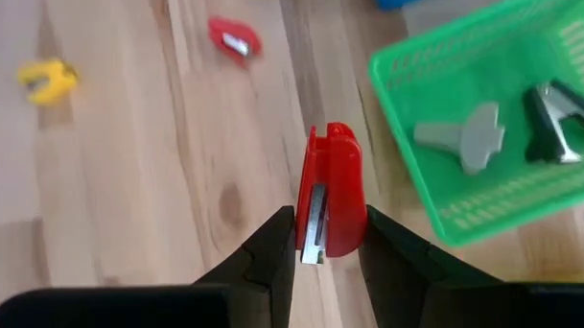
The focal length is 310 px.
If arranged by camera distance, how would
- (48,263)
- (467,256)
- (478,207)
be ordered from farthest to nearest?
1. (48,263)
2. (467,256)
3. (478,207)

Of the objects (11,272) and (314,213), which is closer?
(314,213)

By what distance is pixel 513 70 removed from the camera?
0.700 feet

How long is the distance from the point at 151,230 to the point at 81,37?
169 mm

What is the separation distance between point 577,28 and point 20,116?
418 millimetres

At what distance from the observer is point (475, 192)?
21.2cm

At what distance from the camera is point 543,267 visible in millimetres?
206

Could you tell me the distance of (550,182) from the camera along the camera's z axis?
0.612 ft

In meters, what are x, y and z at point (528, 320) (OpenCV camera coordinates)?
(0.028, 0.019, 0.036)

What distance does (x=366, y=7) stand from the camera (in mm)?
230

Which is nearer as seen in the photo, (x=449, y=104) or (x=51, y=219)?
(x=449, y=104)

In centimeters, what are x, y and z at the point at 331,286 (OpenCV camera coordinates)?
(2.9, 8.9, 22.4)

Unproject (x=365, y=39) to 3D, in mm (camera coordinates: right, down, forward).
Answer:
(55, -92, 229)

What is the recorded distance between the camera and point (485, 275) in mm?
60

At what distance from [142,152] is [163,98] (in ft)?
0.152

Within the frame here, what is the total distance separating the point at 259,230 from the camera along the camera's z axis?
84 millimetres

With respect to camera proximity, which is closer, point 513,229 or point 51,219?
point 513,229

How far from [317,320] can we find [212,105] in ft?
0.587

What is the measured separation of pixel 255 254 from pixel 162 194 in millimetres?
195

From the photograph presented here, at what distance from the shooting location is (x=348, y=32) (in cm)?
23.1

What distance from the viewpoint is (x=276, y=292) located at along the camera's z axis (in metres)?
0.066

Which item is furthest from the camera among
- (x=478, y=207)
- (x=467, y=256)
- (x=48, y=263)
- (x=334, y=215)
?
(x=48, y=263)

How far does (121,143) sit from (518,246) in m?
0.304
